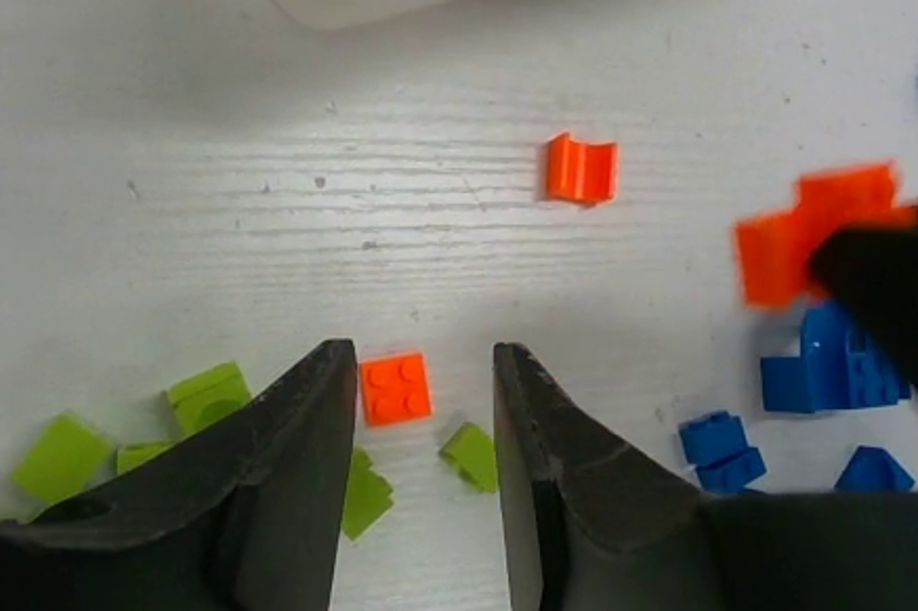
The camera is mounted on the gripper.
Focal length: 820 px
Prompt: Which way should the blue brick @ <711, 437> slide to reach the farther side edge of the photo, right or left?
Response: left

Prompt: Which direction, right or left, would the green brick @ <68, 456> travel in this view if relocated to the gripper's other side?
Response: right

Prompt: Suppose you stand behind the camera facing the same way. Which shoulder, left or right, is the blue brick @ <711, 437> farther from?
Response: left

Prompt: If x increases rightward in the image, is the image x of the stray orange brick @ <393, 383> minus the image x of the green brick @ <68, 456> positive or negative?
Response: positive

